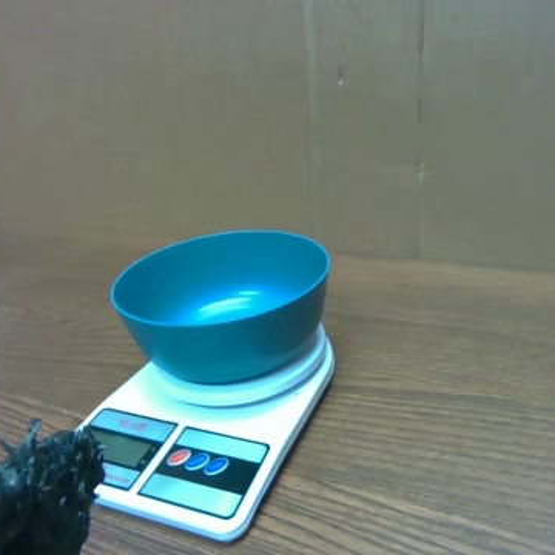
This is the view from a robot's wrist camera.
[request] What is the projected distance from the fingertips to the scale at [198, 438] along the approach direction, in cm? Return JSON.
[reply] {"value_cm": 19.0}
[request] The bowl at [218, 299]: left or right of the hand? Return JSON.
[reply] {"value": "left"}
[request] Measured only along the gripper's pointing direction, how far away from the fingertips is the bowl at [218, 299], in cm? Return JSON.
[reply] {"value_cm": 33.9}
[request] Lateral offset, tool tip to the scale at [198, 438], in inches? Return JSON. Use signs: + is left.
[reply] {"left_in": 4.0}
